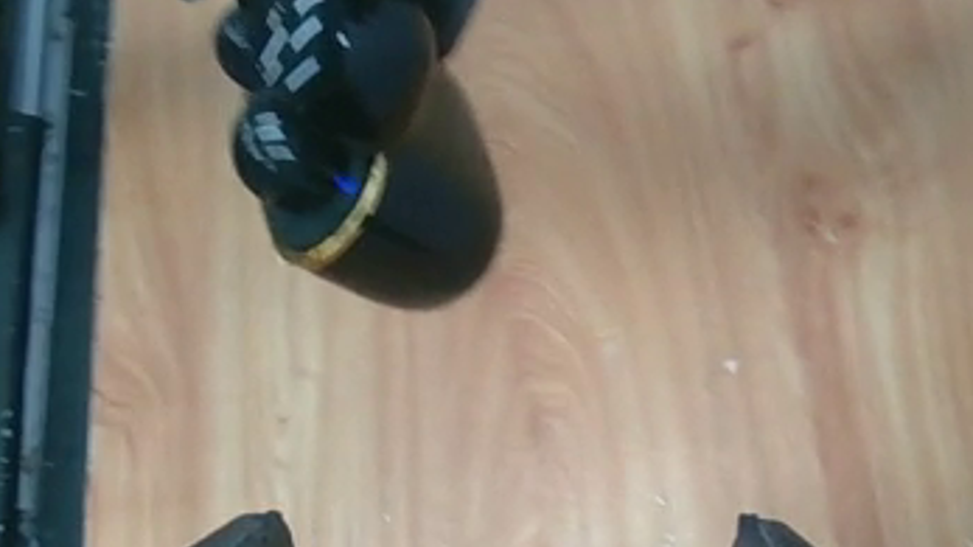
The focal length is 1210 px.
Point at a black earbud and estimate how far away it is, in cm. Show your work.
Location: (354, 152)
Edges: (238, 116), (436, 54)
Apparent size = sqrt((436 - 238)**2 + (116 - 54)**2) = 207 px
Real size ~ 2.4 cm
Depth = focal length * real size / apparent size = 1210 * 2.4 / 207 = 14.0 cm
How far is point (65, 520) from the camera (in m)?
0.439
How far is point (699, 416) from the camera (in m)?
0.373
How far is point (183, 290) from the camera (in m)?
0.453
